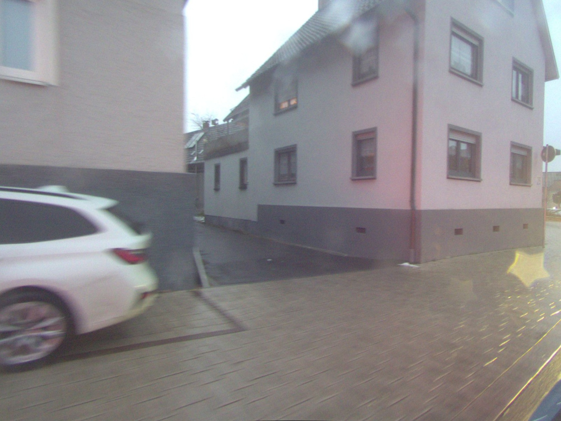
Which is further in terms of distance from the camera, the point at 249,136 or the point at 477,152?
the point at 249,136

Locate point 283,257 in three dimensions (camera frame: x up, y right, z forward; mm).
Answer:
(-1184, 91, 9085)

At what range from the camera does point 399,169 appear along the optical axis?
9.19 m

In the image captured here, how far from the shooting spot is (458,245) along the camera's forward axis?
372 inches

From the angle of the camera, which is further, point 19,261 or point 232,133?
point 232,133

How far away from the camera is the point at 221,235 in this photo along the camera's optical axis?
1410 cm

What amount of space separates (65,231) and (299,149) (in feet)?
34.2

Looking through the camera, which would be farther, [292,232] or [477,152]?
[292,232]

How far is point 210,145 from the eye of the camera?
20594mm

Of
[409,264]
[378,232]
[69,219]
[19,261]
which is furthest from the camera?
[378,232]

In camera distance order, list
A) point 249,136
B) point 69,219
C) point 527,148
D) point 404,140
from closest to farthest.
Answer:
point 69,219 → point 404,140 → point 527,148 → point 249,136

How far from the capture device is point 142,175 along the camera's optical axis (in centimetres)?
529

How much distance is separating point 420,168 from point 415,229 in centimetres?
149

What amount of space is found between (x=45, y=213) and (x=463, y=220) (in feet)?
31.6

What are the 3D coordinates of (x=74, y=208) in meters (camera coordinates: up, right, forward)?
(0.02, -1.87, 3.24)

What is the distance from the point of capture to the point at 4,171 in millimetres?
4497

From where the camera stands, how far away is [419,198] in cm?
867

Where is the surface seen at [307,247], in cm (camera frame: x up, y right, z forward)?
(-120, 92, 1158)

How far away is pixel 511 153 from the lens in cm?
1350

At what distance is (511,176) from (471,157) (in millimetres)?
2363

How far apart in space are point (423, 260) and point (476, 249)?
2.70 m

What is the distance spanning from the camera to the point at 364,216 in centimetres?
1013

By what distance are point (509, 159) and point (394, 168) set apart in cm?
501
